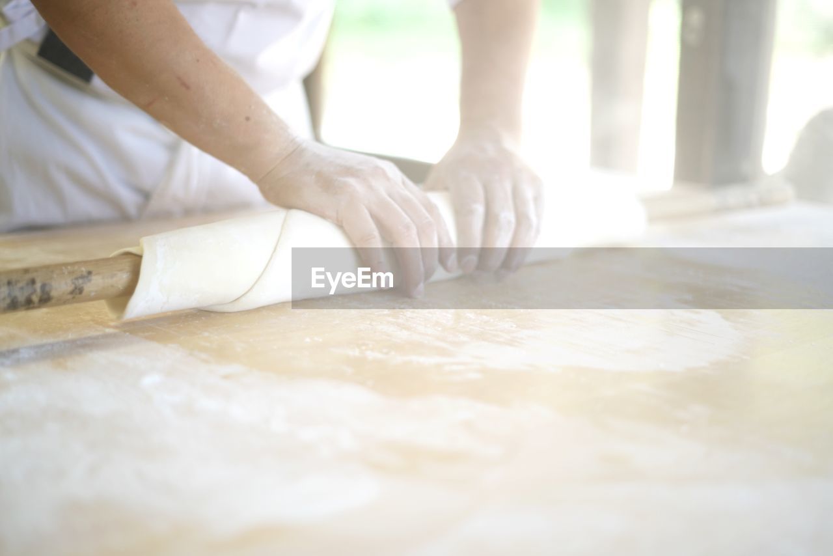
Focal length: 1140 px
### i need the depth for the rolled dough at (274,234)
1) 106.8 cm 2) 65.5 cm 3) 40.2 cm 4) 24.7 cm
1)

